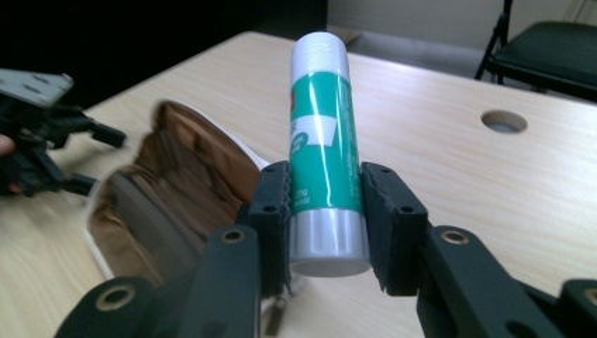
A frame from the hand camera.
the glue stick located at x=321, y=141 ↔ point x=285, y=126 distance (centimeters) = 32.4
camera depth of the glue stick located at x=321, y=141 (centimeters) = 9.8
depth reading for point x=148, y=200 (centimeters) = 27.4
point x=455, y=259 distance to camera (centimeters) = 6.1
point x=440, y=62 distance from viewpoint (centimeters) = 173.0
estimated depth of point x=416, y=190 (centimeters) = 31.2
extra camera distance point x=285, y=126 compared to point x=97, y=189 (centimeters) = 11.1
